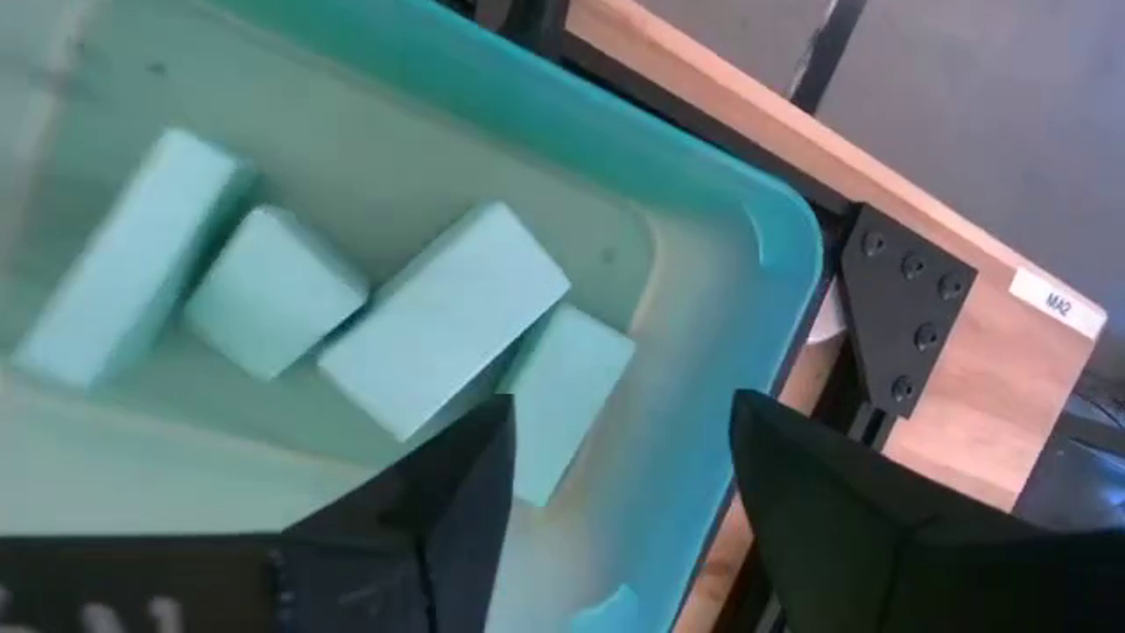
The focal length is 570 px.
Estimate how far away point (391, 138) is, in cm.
15.6
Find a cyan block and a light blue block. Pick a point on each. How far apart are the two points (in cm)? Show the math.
Cyan block: at (572, 359), depth ≈ 16.8 cm
Light blue block: at (111, 305), depth ≈ 12.0 cm
Gap in the image plane ≈ 10.0 cm
Depth gap = 16.8 − 12.0 = 4.8 cm
Total distance = √(gap in the image plane² + depth gap²) = √(10.0² + 4.8²) = 11.1 cm
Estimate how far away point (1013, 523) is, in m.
0.06
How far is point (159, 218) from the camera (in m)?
0.12
